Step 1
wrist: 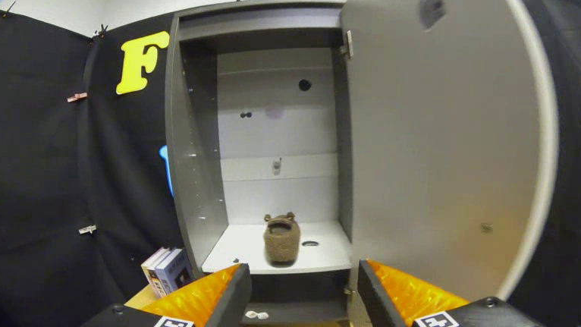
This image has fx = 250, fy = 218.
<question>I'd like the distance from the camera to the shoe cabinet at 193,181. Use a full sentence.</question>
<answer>From the viewpoint of this photo, the shoe cabinet at 193,181 is 50.9 cm away.</answer>
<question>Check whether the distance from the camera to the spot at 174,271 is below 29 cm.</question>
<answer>no</answer>
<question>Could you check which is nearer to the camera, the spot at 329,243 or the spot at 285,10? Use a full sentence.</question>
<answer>Of the two, the spot at 329,243 and the spot at 285,10, the one nearest the camera is the spot at 285,10.</answer>
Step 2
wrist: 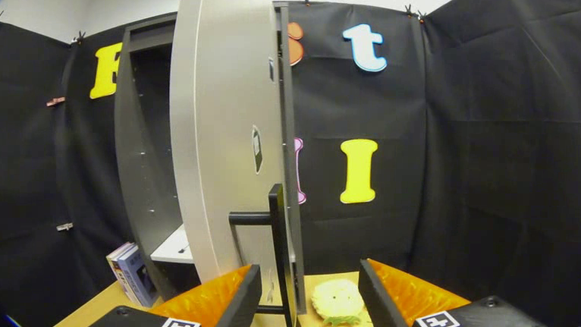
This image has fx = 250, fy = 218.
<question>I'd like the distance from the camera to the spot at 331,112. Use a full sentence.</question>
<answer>In this image, the depth of the spot at 331,112 is roughly 102.3 cm.</answer>
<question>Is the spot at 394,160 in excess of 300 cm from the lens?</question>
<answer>no</answer>
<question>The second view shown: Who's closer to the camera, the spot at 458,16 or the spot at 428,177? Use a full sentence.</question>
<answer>Of the spot at 458,16 and the spot at 428,177, the shallower in depth is the spot at 458,16.</answer>
